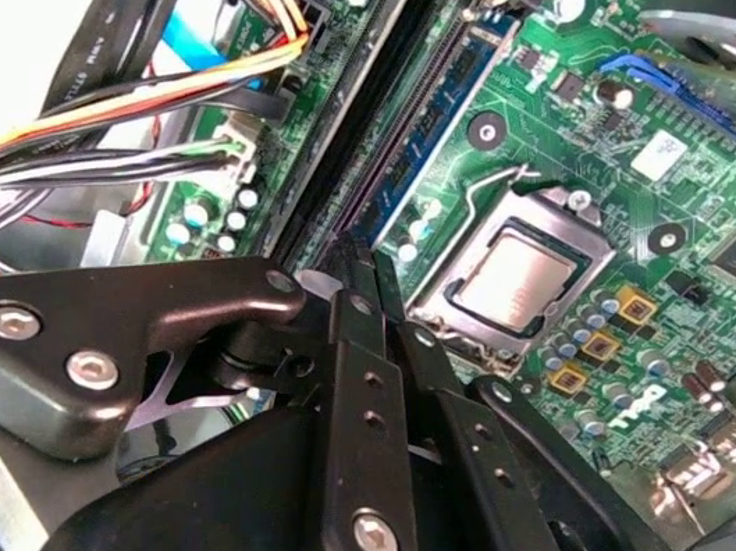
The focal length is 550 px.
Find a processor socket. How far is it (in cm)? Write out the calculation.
Position in the image: (516, 277)
Edge pixels: (458, 335), (566, 209)
Size in the image = √((566 − 458)² + (335 − 209)²) = 166 px
True size ≈ 5.7 cm
Distance = focal length × true size ÷ size in the image = 550 × 5.7 ÷ 166 = 18.9 cm
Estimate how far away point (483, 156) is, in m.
0.174
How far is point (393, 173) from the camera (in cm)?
17.5
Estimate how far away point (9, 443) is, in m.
0.071
